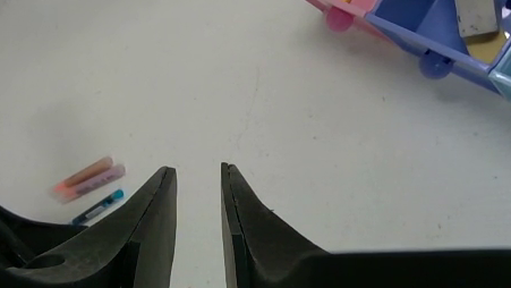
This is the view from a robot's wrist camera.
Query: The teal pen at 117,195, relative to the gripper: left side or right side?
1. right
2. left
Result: 2
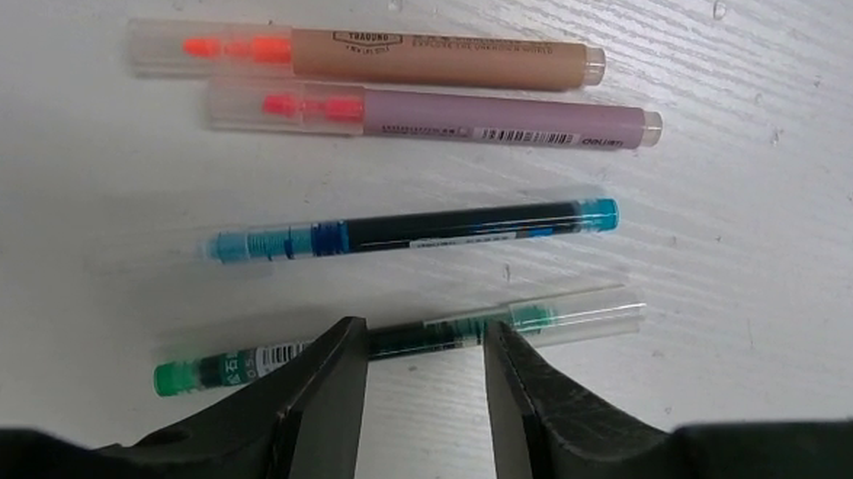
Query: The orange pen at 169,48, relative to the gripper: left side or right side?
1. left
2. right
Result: 1
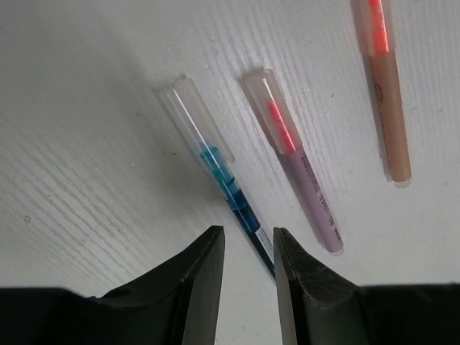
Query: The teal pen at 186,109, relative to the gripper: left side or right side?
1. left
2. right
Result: 1
